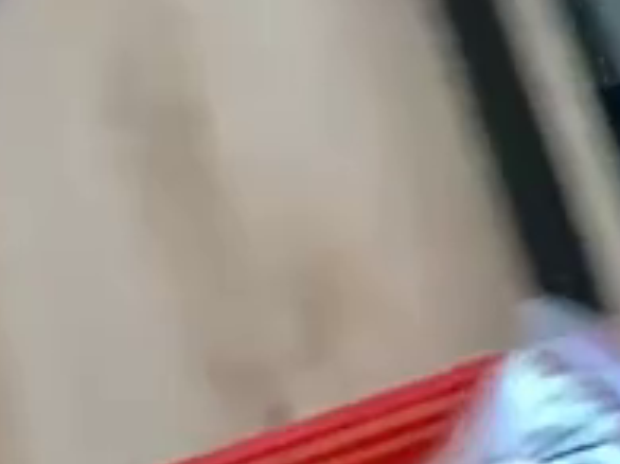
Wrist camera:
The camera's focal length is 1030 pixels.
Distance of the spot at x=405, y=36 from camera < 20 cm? No.
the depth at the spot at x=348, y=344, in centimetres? 36.5
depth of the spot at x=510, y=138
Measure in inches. 15.5
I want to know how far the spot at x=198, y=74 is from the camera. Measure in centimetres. 40.0
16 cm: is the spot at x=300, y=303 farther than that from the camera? Yes.
